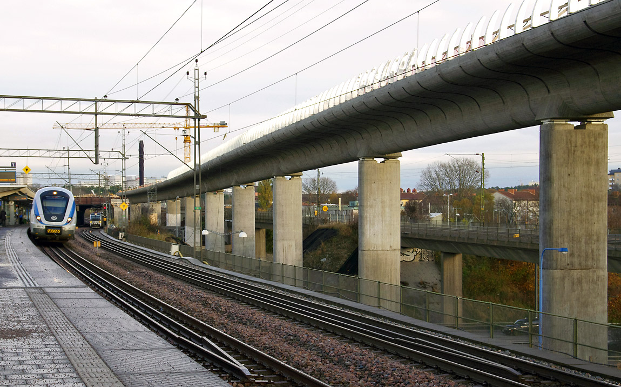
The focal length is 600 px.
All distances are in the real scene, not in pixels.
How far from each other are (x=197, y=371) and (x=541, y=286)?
40.6 ft

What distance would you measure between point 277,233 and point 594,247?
2700cm

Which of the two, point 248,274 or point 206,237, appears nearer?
point 248,274

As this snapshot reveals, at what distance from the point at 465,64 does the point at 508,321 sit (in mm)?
8808

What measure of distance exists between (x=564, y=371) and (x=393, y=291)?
11.0 m

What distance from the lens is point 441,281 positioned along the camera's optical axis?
4875 centimetres

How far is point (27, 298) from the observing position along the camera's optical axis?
21.1 meters

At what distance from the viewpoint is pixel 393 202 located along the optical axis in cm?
3109

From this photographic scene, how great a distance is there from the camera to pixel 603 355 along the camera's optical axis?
13.9m

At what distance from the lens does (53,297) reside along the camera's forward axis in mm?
21797

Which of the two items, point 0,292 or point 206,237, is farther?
point 206,237

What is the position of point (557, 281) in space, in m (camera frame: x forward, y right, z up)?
(18.91, 7.82, -2.78)

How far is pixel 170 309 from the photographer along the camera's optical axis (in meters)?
19.9

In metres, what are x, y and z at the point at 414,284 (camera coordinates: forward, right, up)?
(54.03, 9.45, -8.18)

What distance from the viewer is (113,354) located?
42.2 feet

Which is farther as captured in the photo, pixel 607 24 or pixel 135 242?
pixel 135 242

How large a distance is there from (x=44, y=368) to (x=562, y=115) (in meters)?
16.1

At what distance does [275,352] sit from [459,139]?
14.8 metres

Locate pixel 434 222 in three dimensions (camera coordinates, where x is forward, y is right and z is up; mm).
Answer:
(55031, 11418, -2662)

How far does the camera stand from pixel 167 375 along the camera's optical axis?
437 inches

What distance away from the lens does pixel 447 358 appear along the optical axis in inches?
524

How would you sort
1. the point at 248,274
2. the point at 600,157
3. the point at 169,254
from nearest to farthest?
the point at 600,157
the point at 248,274
the point at 169,254

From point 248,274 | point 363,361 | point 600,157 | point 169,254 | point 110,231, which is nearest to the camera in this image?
point 363,361
